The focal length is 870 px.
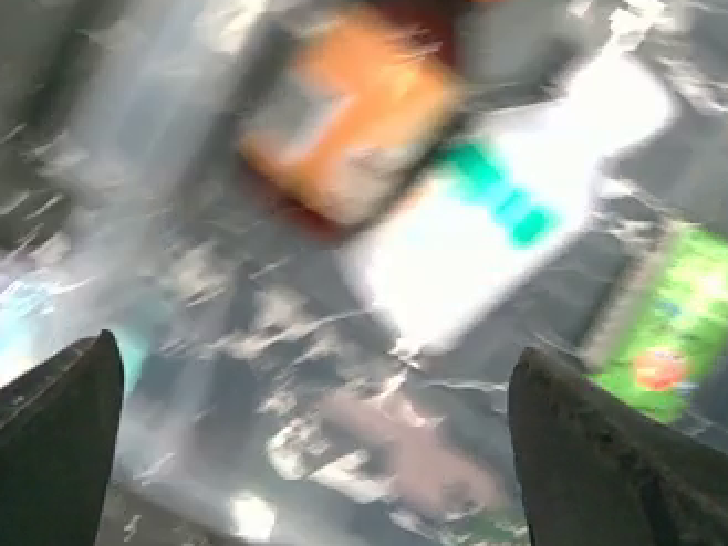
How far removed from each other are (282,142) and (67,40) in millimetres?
87

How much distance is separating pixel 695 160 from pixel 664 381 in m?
0.074

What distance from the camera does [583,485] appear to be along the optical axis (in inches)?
3.87

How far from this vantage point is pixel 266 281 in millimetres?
300

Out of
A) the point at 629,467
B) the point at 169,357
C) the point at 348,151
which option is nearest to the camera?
the point at 629,467

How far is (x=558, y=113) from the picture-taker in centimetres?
24.7

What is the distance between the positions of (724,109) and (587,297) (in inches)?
2.99

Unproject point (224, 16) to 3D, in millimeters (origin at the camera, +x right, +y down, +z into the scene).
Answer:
(-44, -81, 270)

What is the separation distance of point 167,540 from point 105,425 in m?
0.226

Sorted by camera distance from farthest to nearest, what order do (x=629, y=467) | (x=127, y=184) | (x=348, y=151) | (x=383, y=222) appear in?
(x=127, y=184) > (x=383, y=222) > (x=348, y=151) > (x=629, y=467)

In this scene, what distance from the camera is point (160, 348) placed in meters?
0.308

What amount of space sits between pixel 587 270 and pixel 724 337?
56 mm

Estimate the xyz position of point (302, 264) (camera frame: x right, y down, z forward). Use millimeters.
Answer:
(-21, -3, 298)

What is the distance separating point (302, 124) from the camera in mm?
238

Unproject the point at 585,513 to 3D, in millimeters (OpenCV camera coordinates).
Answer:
(24, 26, 97)

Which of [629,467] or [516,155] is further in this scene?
[516,155]

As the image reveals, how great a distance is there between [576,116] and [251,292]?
0.408ft

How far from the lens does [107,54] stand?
0.894 ft

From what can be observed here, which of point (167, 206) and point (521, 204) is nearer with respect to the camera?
point (521, 204)

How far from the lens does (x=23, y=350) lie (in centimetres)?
29.0

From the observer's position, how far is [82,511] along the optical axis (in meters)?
0.118

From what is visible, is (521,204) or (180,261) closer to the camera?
(521,204)

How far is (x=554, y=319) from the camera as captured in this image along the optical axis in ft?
1.010
